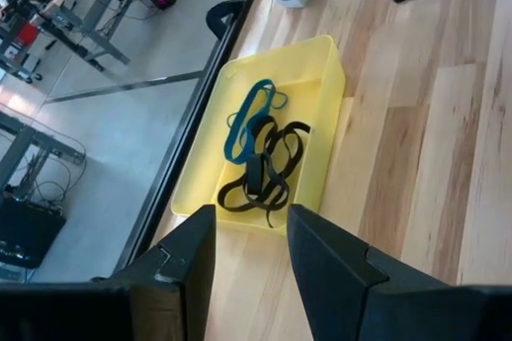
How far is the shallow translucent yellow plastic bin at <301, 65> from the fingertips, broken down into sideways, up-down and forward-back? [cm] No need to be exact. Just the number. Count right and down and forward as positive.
(9, -3, 38)
